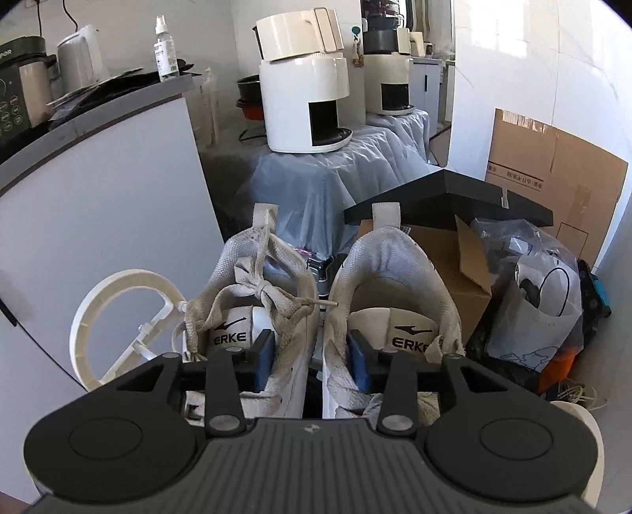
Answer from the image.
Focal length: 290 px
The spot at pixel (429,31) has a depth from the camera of 1.710 meters.
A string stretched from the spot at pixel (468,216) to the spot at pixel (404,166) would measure 0.358 meters.
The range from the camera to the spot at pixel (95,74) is 0.421 meters.
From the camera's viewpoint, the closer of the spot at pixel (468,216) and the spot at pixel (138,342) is the spot at pixel (138,342).
